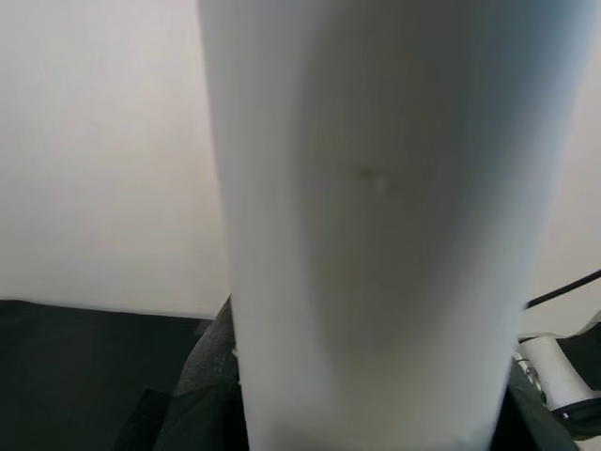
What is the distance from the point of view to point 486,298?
0.213 feet

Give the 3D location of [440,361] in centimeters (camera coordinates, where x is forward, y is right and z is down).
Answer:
(6.3, 2.2, 2.2)

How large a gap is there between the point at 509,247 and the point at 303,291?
0.127 feet

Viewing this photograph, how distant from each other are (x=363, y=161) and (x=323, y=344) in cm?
3.0

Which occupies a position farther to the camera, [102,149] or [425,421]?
[102,149]

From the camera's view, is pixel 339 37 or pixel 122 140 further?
pixel 122 140

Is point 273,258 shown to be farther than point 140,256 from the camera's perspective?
No

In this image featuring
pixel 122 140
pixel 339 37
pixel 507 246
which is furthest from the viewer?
pixel 122 140

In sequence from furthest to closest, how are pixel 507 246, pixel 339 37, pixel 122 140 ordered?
pixel 122 140, pixel 507 246, pixel 339 37

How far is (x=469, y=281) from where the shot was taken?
0.062 m

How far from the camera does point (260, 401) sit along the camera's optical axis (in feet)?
0.224

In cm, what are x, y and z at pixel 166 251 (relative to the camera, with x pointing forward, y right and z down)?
(61.6, -22.3, 4.4)

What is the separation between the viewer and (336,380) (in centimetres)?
6.3

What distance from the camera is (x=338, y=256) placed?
5.8 cm

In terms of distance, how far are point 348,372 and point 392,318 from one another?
1.2 centimetres

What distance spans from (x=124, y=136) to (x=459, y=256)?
1.890 ft

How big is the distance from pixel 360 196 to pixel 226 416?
42 mm

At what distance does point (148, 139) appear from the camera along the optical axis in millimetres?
543

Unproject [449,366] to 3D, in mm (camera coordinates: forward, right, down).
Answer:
(64, 24, 24)

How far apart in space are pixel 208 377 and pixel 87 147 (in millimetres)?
591

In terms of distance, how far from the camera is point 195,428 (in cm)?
5.9

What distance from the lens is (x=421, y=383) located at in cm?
6.3

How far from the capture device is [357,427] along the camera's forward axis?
0.211ft
